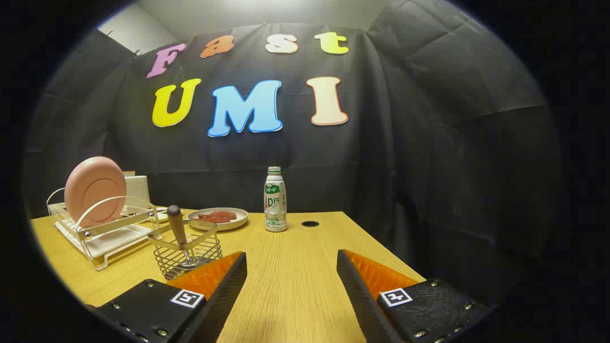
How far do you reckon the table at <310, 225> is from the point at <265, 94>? 67.7 cm
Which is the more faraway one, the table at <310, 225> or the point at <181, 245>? the table at <310, 225>
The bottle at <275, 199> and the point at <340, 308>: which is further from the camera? the bottle at <275, 199>
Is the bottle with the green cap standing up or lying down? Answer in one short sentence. The bottle is standing upright.
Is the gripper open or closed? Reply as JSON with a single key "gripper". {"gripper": "open"}
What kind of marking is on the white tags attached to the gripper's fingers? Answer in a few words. Black-and-white square marker patterns
